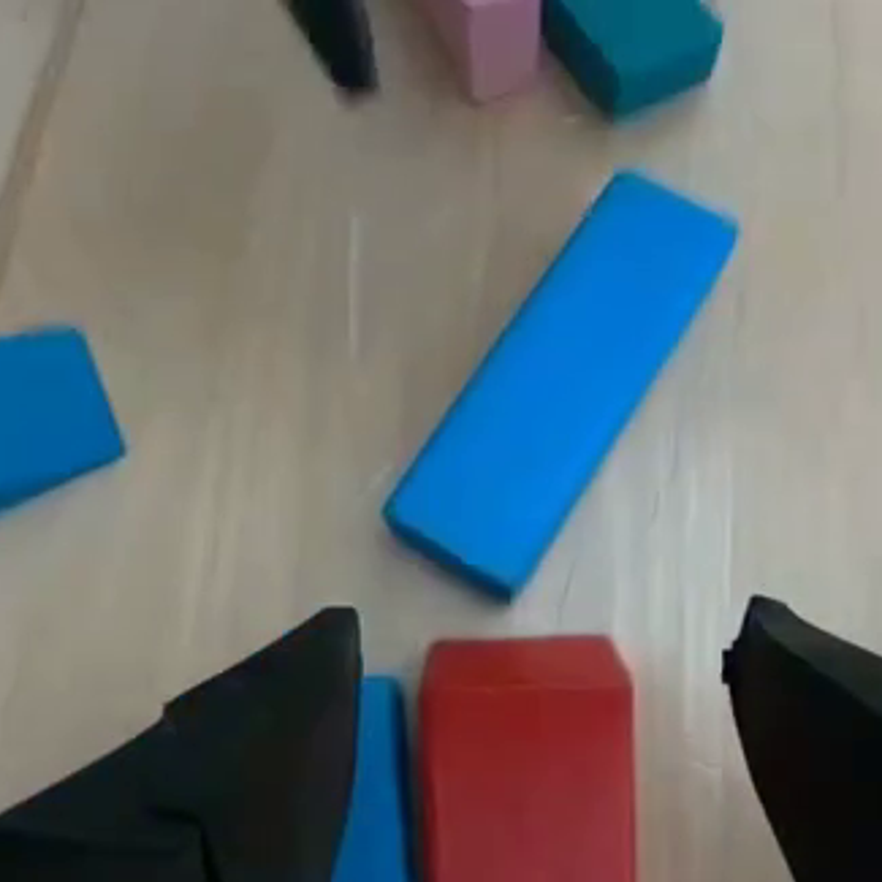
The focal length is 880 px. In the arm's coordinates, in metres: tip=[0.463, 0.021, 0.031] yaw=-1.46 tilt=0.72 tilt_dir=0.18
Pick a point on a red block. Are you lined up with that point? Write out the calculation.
Red block: at (525, 788)
Going straight down, the gripper lands at: (545, 661)
Error right in the image ≈ -0.003 m
Error up in the image ≈ -0.017 m
Image right, in the arm's axes = (cos(yaw), sin(yaw)) = (cos(-1.46), sin(-1.46)) = (0.111, -0.994)
Image up, in the arm's axes = (-sin(yaw), cos(yaw)) = (0.994, 0.111)
Move = error right × image right + error up × image up = -0.003 × (0.111, -0.994) + (-0.017) × (0.994, 0.111) = (-0.017, 0.001) m
Target = tip + move = (0.463, 0.021) + (-0.017, 0.001) = (0.446, 0.022) m
Length of the move = √((-0.017)² + 0.001²) = 0.017 m
Lined up (within 0.02 m)? 0.017 < 0.02, so yes
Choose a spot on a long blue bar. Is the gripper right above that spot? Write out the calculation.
Long blue bar: at (565, 378)
Going straight down, the gripper lands at: (545, 661)
Error right in the image ≈ 0.004 m
Error up in the image ≈ 0.047 m
Image right, in the arm's axes = (cos(yaw), sin(yaw)) = (cos(-1.46), sin(-1.46)) = (0.111, -0.994)
Image up, in the arm's axes = (-sin(yaw), cos(yaw)) = (0.994, 0.111)
Move = error right × image right + error up × image up = 0.004 × (0.111, -0.994) + 0.047 × (0.994, 0.111) = (0.047, 0.001) m
Target = tip + move = (0.463, 0.021) + (0.047, 0.001) = (0.510, 0.022) m
Length of the move = √(0.047² + 0.001²) = 0.047 m
Lined up (within 0.02 m)? 0.047 ≥ 0.02, so no
